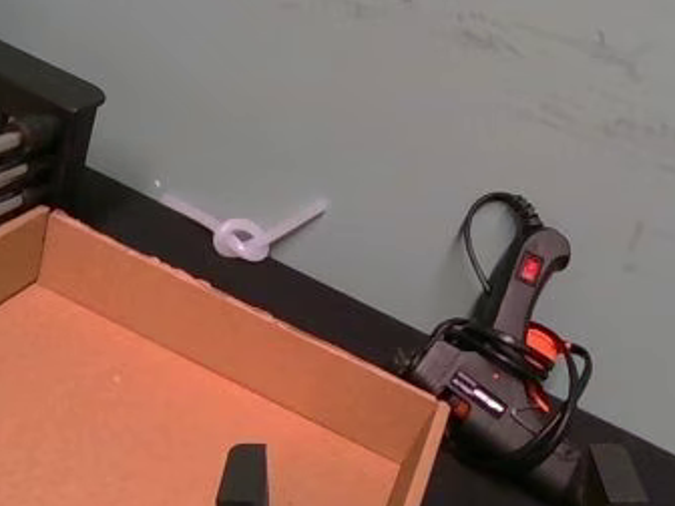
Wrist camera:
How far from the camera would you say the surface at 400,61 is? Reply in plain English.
The estimated depth of the surface at 400,61 from the camera is 0.386 metres.
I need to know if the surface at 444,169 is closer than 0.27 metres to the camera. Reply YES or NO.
NO
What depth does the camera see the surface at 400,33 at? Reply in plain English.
The estimated depth of the surface at 400,33 from the camera is 0.381 metres.
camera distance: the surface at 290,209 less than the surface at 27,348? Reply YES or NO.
NO
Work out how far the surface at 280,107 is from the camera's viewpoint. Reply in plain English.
The surface at 280,107 sits 0.424 metres from the camera.
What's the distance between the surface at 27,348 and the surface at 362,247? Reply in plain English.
The distance from the surface at 27,348 to the surface at 362,247 is 0.179 metres.
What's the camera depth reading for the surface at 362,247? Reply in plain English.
Relative to the camera, the surface at 362,247 sits at a depth of 0.440 metres.
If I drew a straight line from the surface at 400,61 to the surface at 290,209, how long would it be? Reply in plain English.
The surface at 400,61 and the surface at 290,209 are 0.110 metres apart.
